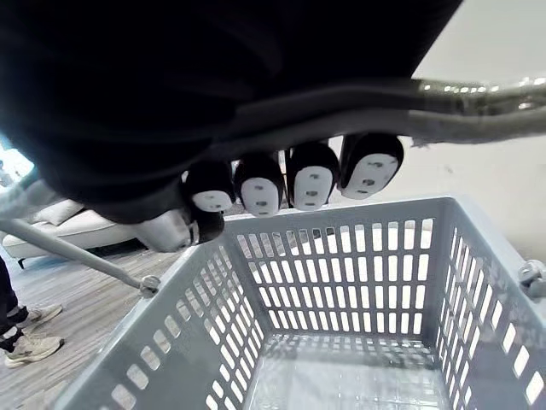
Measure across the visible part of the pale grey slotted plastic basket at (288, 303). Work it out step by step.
Actual span ≈ 23.2 cm
Opposite edges: (138, 303), (532, 303)
Span in pixels = 532 - 138 = 394 px
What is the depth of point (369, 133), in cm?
8.4
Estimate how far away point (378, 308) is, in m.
0.289
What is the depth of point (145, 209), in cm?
7.5
